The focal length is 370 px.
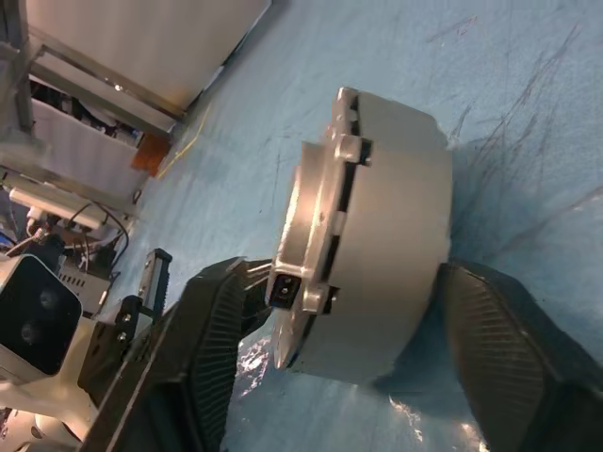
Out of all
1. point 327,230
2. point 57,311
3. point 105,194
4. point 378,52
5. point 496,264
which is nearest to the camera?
point 327,230

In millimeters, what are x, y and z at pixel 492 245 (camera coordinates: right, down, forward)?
(62, 6, 116)

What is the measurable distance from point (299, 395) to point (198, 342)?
4.42 inches

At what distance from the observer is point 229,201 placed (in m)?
0.356

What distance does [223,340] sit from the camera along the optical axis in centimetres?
7.8

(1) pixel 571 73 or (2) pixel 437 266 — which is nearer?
(2) pixel 437 266

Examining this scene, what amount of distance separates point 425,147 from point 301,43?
310mm

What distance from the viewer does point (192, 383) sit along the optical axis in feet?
0.200

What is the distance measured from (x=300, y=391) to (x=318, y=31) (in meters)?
0.306

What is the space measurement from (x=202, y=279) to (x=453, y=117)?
0.125 metres

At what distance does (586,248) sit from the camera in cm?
9.5

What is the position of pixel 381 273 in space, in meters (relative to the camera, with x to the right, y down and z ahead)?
(0.021, 0.011, 0.091)

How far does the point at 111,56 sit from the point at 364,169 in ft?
3.054

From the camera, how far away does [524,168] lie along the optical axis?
0.118 metres

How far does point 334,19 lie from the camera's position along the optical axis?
31.2cm

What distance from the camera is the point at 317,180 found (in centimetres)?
10.1

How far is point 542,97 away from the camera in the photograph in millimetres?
122

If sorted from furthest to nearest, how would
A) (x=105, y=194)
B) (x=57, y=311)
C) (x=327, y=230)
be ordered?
(x=105, y=194) > (x=57, y=311) > (x=327, y=230)

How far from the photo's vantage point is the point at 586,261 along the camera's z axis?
0.093 meters

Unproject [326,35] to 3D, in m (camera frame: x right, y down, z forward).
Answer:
(0.027, -0.164, 0.314)

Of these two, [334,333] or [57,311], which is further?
[57,311]

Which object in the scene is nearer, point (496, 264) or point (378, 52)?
point (496, 264)

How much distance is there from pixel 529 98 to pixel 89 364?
0.725ft
